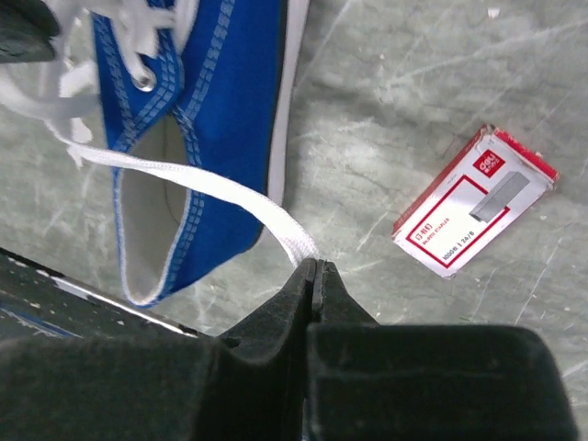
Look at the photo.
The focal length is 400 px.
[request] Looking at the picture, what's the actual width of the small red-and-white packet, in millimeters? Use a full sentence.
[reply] The true width of the small red-and-white packet is 38 mm.
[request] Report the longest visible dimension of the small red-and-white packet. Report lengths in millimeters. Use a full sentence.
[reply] The span of the small red-and-white packet along its longest direction is 71 mm.
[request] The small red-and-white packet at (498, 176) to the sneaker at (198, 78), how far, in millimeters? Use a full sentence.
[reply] distance from the small red-and-white packet at (498, 176) to the sneaker at (198, 78) is roughly 131 mm
